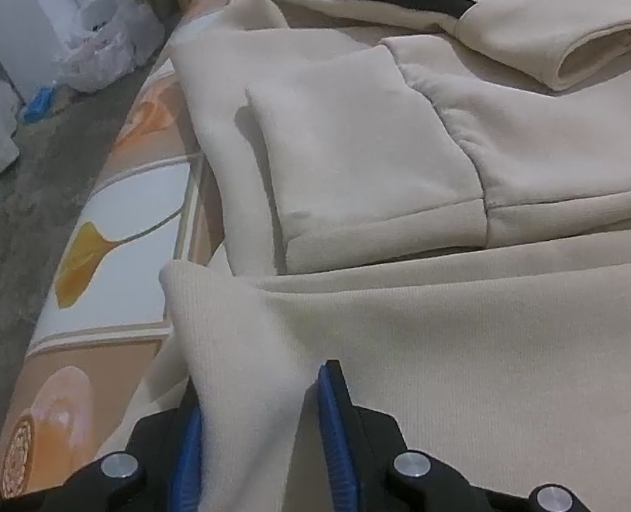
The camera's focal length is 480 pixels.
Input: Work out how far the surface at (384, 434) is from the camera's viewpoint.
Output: The surface at (384, 434) lies at roughly 0.088 metres from the camera.
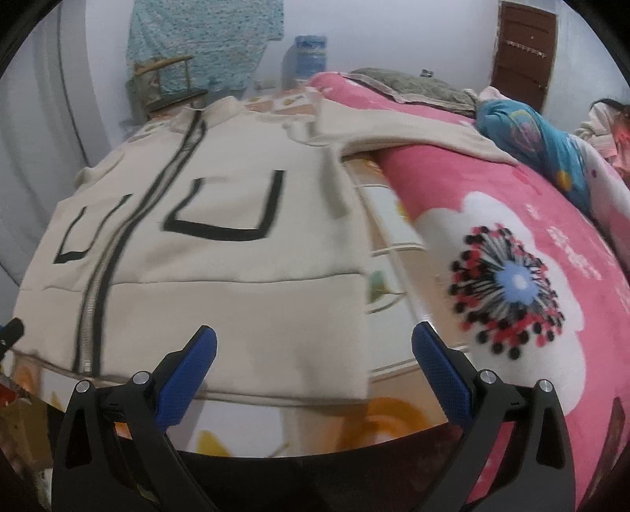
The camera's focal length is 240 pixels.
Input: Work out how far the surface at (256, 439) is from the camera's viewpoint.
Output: The surface at (256, 439) lies at roughly 0.121 metres from the camera.
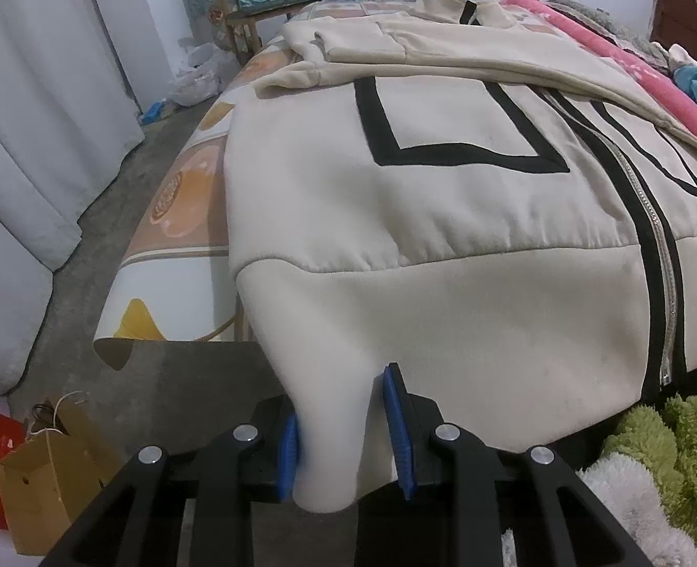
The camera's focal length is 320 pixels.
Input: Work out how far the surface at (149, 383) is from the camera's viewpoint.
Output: The surface at (149, 383) lies at roughly 0.610 metres from the camera.
